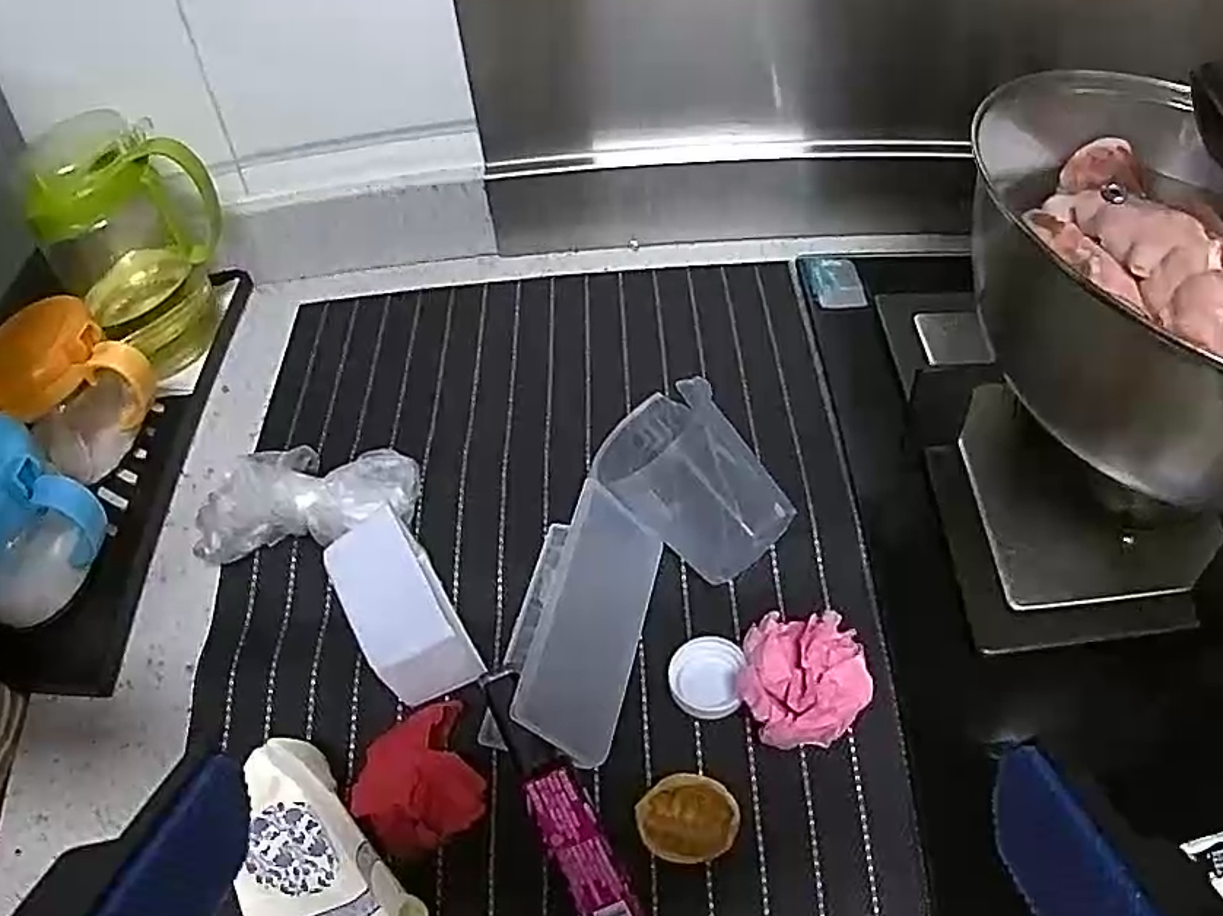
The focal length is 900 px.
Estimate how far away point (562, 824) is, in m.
0.302
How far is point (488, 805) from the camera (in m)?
0.334
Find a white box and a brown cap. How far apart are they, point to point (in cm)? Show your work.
White box: pixel (399, 610), depth ≈ 33.7 cm
Brown cap: pixel (686, 819), depth ≈ 31.3 cm
Gap in the image plane ≈ 13.1 cm
Depth gap = 33.7 - 31.3 = 2.4 cm
Straight-line distance = sqrt(gap in the image plane^2 + depth gap^2) = sqrt(13.1^2 + 2.4^2) = 13.3 cm
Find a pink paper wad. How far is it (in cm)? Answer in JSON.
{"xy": [807, 680], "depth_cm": 32.8}
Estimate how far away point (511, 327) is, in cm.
50.2
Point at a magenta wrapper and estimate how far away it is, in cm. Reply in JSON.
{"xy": [588, 870], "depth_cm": 29.2}
